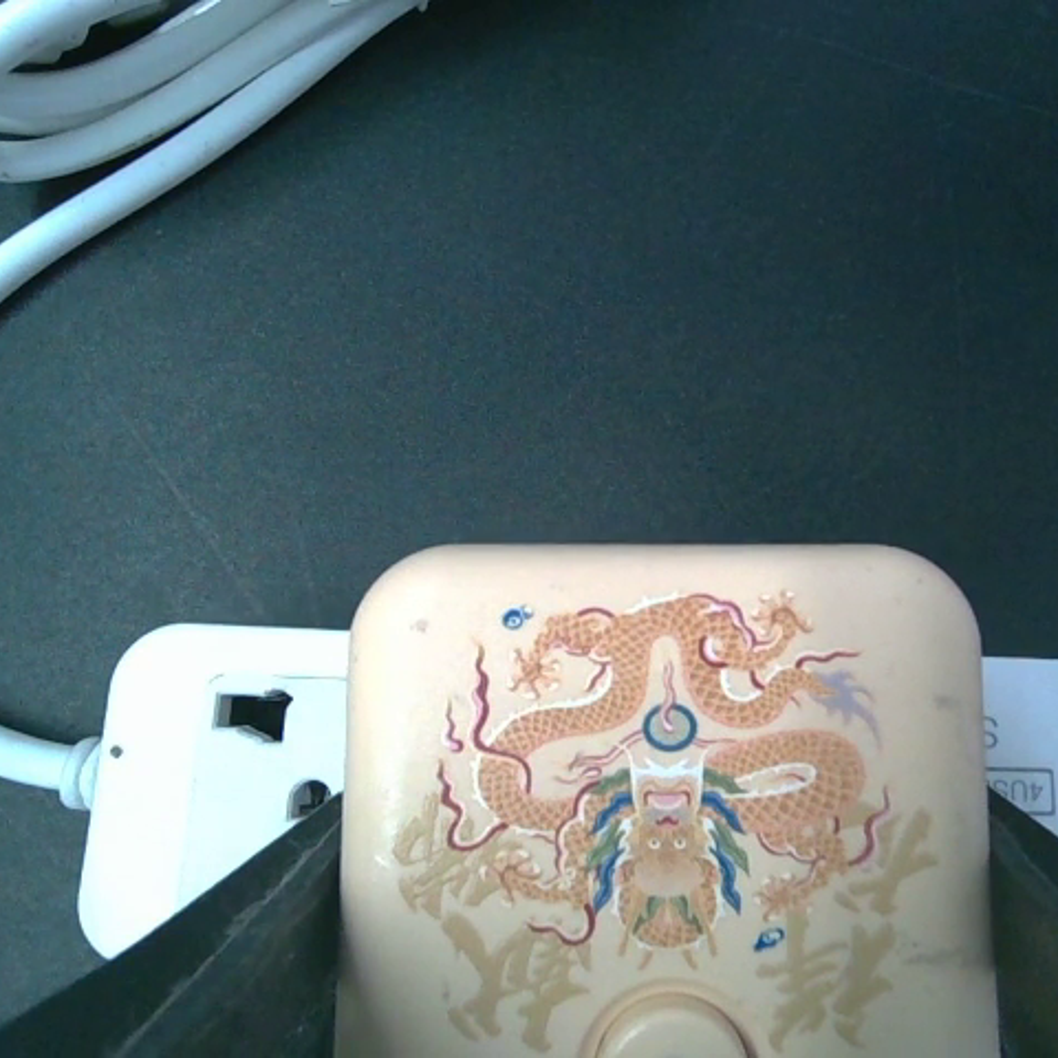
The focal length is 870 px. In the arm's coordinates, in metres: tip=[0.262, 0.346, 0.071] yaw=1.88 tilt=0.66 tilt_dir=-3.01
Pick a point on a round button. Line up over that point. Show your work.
Round button: pixel (668, 1023)
Spot straight below the gripper: (661, 832)
Gap right in the image ≈ -0.002 m
Gap up in the image ≈ -0.011 m
Image right, in the arm's axes = (cos(yaw), sin(yaw)) = (cos(1.88), sin(1.88)) = (-0.304, 0.953)
Image up, in the arm's axes = (-sin(yaw), cos(yaw)) = (-0.953, -0.304)
Move = gap right · image right + gap up · image up = -0.002 · (-0.304, 0.953) + (-0.011) · (-0.953, -0.304) = (0.011, 0.001) m
Target = tip + move = (0.262, 0.346) + (0.011, 0.001) = (0.273, 0.347) m
Distance to move = √(0.011² + 0.001²) = 0.011 m
Lined up to begin with (within 0.02 m)? 0.011 < 0.02, so yes
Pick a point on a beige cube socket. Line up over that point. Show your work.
Beige cube socket: pixel (668, 816)
Spot straight below the gripper: (661, 832)
Gap right in the image ≈ -0.003 m
Gap up in the image ≈ 0.005 m
Image right, in the arm's axes = (cos(yaw), sin(yaw)) = (cos(1.88), sin(1.88)) = (-0.304, 0.953)
Image up, in the arm's axes = (-sin(yaw), cos(yaw)) = (-0.953, -0.304)
Move = gap right · image right + gap up · image up = -0.003 · (-0.304, 0.953) + 0.005 · (-0.953, -0.304) = (-0.004, -0.004) m
Target = tip + move = (0.262, 0.346) + (-0.004, -0.004) = (0.258, 0.342) m
Distance to move = √((-0.004)² + (-0.004)²) = 0.006 m
Lined up to begin with (within 0.02 m)? 0.006 < 0.02, so yes
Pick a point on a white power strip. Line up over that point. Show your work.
White power strip: pixel (228, 717)
Spot straight below the gripper: (661, 832)
Gap right in the image ≈ -0.060 m
Gap up in the image ≈ 0.012 m
Image right, in the arm's axes = (cos(yaw), sin(yaw)) = (cos(1.88), sin(1.88)) = (-0.304, 0.953)
Image up, in the arm's axes = (-sin(yaw), cos(yaw)) = (-0.953, -0.304)
Move = gap right · image right + gap up · image up = -0.060 · (-0.304, 0.953) + 0.012 · (-0.953, -0.304) = (0.007, -0.061) m
Target = tip + move = (0.262, 0.346) + (0.007, -0.061) = (0.269, 0.285) m
Distance to move = √(0.007² + (-0.061)²) = 0.061 m
Lined up to begin with (within 0.02 m)? 0.061 ≥ 0.02, so no
